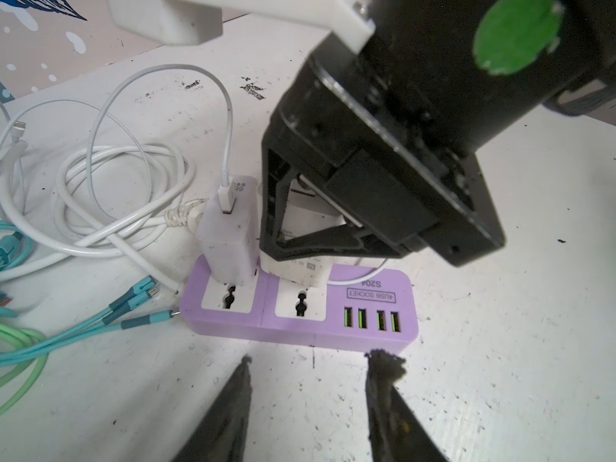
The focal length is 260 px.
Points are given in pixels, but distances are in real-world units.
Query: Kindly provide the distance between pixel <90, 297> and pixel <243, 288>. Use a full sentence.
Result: The real-world distance between pixel <90, 297> and pixel <243, 288> is approximately 5 in.
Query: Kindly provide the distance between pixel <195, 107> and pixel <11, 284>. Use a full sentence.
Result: The real-world distance between pixel <195, 107> and pixel <11, 284> is approximately 10 in.
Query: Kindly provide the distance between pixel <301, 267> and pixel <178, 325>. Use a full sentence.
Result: The real-world distance between pixel <301, 267> and pixel <178, 325> is approximately 4 in.
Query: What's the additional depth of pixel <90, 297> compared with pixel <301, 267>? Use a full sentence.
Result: Along the viewing axis, pixel <90, 297> lies beyond pixel <301, 267> by 2 in.
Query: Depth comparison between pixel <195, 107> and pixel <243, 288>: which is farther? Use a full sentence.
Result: Between pixel <195, 107> and pixel <243, 288>, the object deeper in the scene is pixel <195, 107>.
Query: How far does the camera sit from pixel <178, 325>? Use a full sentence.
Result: Seen from the camera, pixel <178, 325> lies at a depth of 8 in.
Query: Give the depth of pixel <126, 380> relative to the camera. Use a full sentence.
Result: Pixel <126, 380> lies at roughly 7 in from the camera.
